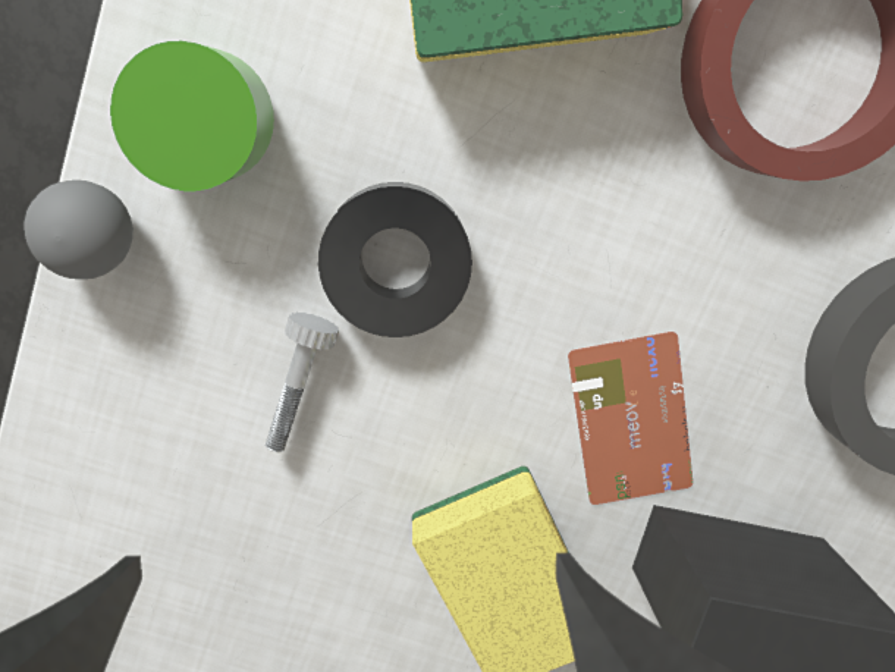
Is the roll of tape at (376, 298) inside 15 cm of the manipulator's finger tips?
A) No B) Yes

A

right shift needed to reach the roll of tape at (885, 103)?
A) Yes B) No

A

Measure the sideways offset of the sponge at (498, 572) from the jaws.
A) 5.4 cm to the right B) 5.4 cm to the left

A

